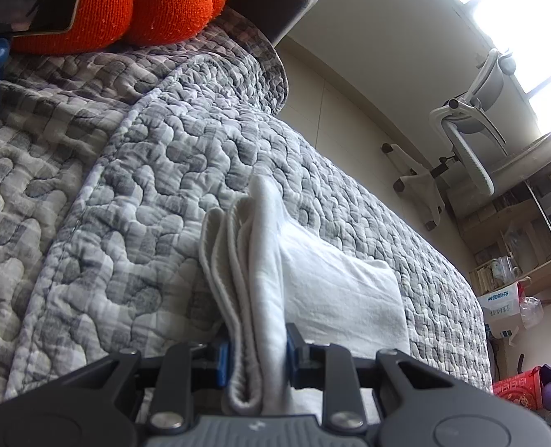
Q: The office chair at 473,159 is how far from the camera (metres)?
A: Estimated at 1.352 metres.
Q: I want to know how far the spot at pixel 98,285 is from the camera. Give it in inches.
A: I'd estimate 5.2 inches.
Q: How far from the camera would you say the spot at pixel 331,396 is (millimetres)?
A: The depth is 68 millimetres.
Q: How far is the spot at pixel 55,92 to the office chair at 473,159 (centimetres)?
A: ~170.1 centimetres
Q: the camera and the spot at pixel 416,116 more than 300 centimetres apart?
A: No.
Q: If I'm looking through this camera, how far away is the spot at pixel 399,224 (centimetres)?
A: The camera is 39.9 centimetres from the spot at pixel 399,224.
